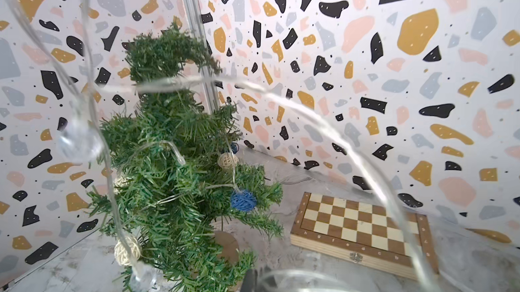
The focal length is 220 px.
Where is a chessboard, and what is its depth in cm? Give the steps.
Pixel: (349, 229)
Edges: (361, 264), (377, 205)
Size in pixels = √((377 − 361)² + (264 − 205)²) = 61 px
Actual size ≈ 12.3 cm
Depth = focal length × actual size ÷ size in pixels = 220 × 12.3 ÷ 61 = 44.4 cm
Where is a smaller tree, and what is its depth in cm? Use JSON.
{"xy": [169, 203], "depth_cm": 25.8}
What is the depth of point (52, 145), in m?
0.522
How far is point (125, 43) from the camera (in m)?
0.583
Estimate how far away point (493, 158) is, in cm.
38.5
